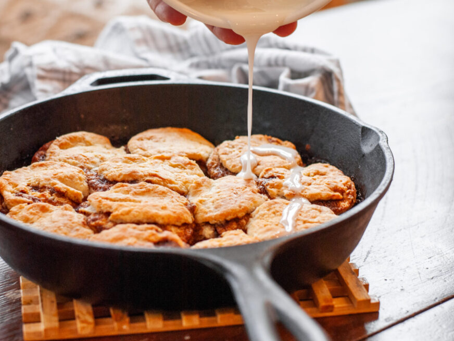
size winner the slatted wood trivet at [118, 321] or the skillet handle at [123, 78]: slatted wood trivet
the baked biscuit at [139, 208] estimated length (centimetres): 7
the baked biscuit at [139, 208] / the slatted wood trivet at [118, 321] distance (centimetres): 7
